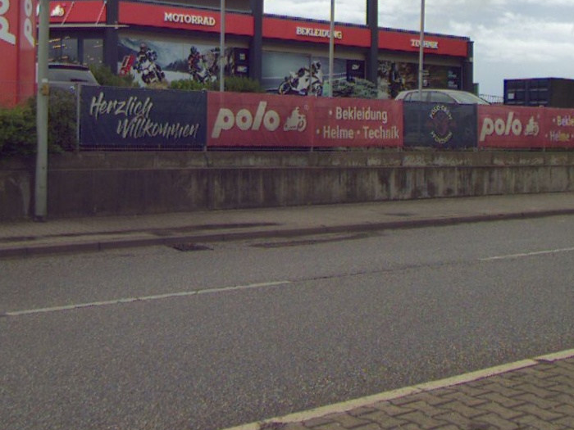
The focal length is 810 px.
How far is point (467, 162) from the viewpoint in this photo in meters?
18.9

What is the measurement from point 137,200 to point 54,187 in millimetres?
1563

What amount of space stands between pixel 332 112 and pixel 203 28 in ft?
60.7

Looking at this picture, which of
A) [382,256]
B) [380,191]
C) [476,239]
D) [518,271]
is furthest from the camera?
[380,191]

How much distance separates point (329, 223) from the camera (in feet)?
43.3

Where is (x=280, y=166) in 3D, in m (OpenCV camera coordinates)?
(-0.15, -0.88, 15.41)

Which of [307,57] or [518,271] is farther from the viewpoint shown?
[307,57]

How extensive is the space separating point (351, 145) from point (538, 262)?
759 cm

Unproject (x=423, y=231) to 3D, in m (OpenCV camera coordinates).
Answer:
(1.98, 0.21, 12.61)

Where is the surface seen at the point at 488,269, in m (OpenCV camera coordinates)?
(2.07, 0.52, 9.05)

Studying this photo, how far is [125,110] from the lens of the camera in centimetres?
1331

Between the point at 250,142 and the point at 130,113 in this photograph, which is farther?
the point at 250,142

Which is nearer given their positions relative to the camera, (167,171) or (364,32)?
(167,171)

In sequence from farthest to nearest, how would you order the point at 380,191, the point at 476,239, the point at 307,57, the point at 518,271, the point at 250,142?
the point at 307,57, the point at 380,191, the point at 250,142, the point at 476,239, the point at 518,271

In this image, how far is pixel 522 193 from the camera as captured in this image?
18.7 meters

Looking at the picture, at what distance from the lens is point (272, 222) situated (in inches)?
497

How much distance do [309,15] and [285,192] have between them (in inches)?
913

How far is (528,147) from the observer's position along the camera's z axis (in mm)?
20521

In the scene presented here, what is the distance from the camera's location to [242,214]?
13390 mm

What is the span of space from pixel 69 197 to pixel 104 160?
0.89 metres

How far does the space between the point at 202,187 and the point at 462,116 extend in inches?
289

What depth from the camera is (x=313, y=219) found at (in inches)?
515

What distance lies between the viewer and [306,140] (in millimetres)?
15951
